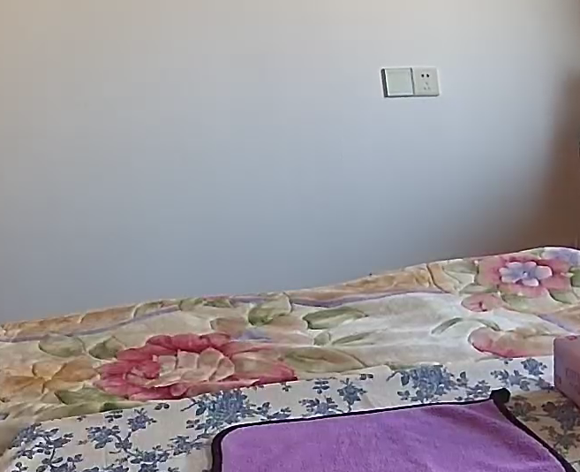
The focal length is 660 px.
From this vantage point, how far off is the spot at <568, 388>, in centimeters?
The spot at <568, 388> sits about 60.3 cm away.

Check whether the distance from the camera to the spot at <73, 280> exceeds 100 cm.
yes

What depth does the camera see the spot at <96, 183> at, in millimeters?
Roughly 1741 mm from the viewpoint.

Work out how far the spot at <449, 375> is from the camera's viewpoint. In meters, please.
That's 0.697 m.

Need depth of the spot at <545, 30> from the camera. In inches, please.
74.3 in from the camera.

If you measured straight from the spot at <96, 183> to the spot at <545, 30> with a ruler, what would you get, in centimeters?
roughly 143.3 cm

